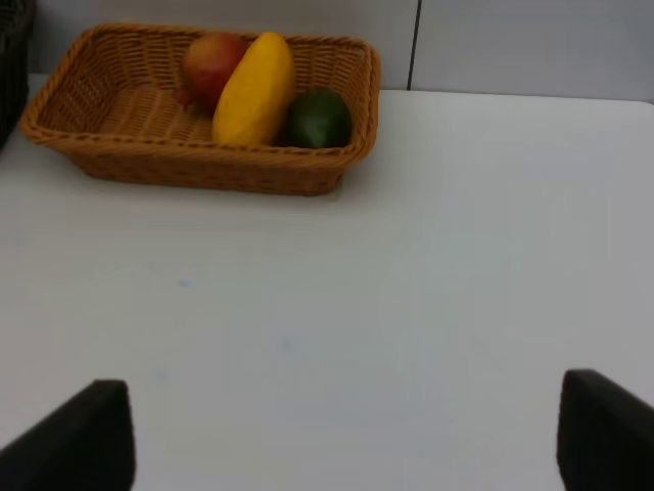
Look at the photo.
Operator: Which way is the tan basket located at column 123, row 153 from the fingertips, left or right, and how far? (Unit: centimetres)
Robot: 15.6 centimeters left
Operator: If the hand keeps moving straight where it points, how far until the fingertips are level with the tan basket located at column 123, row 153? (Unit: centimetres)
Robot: 39.7 centimeters
